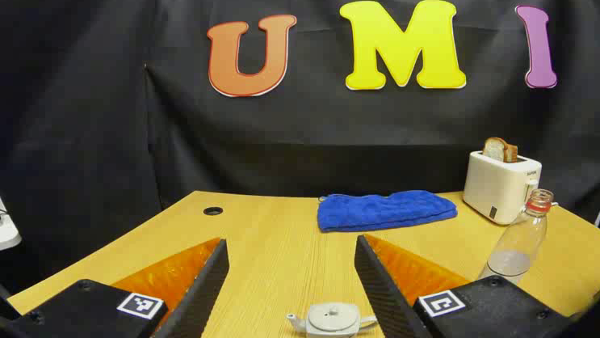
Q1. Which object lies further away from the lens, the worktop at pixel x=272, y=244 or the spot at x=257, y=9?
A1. spot at x=257, y=9

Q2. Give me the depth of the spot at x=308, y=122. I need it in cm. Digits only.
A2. 69.4

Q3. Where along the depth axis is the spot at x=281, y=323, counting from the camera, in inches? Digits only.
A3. 11.3

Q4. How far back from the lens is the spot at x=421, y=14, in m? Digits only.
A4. 0.539

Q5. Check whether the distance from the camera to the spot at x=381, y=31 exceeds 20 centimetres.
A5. yep

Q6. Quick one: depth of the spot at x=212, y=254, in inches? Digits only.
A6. 5.0

